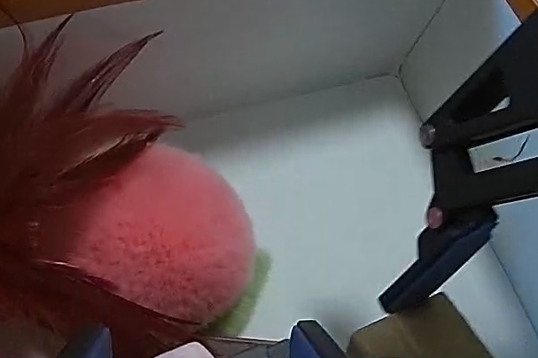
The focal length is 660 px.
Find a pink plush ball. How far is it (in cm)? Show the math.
Location: (168, 234)
Edge pixels: (102, 191), (249, 280)
Apparent span = √((249 − 102)² + (280 − 191)²) = 172 px
Real span ≈ 6.5 cm
Depth = focal length × real span / apparent span = 660 × 6.5 / 172 = 24.9 cm
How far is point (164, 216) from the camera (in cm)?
23.0
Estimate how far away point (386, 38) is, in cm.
33.2
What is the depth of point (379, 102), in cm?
36.1
